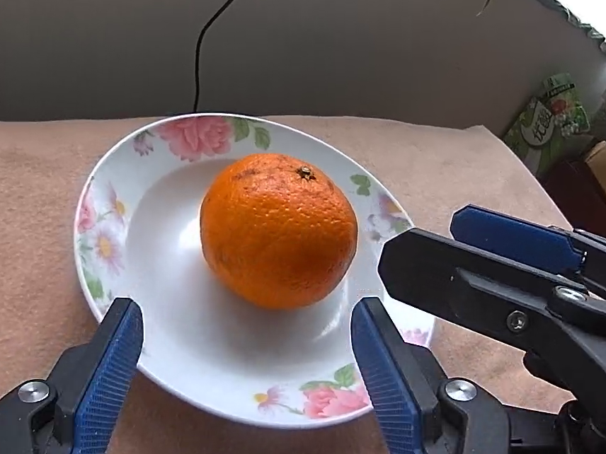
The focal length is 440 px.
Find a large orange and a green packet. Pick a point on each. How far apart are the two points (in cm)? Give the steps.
Large orange: at (278, 228), depth ≈ 17.0 cm
Green packet: at (550, 117), depth ≈ 68.6 cm
Offset across the image ≈ 59.7 cm
Depth offset = 68.6 - 17.0 = 51.6 cm
Straight-line distance = √(offset across the image² + depth offset²) = √(59.7² + 51.6²) = 78.9 cm
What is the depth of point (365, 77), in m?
0.530
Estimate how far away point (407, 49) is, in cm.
51.9
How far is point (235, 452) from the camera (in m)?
0.154
